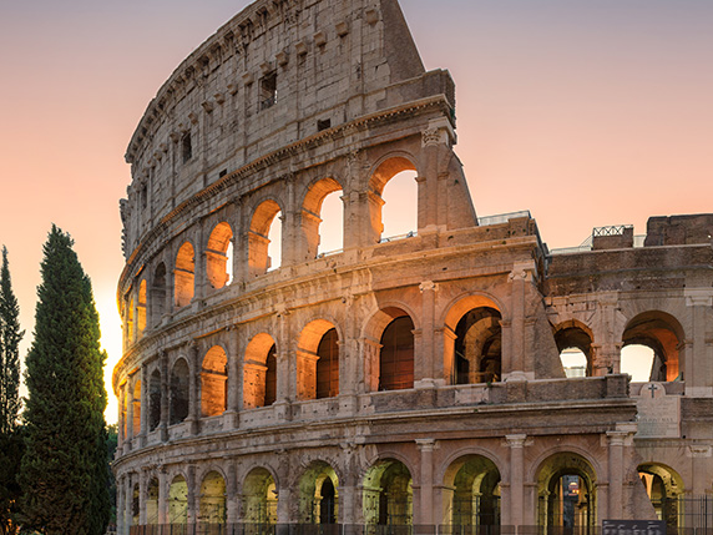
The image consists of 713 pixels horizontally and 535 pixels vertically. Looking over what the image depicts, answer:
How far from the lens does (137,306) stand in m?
41.1

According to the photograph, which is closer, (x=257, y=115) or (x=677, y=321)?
(x=677, y=321)

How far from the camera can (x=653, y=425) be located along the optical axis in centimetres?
2703

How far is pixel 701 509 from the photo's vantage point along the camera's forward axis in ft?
85.7

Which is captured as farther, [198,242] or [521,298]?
[198,242]

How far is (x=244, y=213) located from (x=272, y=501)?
391 inches

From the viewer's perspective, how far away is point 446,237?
2724 centimetres

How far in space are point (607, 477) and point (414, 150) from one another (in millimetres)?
11087

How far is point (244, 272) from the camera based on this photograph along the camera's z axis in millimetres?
32411

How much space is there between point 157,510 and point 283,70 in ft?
57.3

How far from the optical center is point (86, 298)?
913 inches

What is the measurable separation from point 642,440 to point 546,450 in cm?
395

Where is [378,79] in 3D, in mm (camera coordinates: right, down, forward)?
(687, -5933, 29461)

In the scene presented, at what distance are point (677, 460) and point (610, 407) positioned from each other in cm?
433

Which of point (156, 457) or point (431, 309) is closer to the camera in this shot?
point (431, 309)

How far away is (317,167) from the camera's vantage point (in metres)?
30.7

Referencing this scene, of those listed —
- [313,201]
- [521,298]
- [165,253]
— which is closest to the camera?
[521,298]

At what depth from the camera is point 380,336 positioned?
28.9 m

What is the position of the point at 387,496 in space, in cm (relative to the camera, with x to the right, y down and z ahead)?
(96, 718, 2954)

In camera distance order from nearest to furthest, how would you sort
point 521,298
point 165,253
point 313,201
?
point 521,298, point 313,201, point 165,253

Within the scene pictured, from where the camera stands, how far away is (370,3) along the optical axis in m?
30.0

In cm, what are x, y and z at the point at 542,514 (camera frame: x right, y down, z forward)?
(539, 714, 2719)

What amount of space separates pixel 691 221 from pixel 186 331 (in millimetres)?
18268
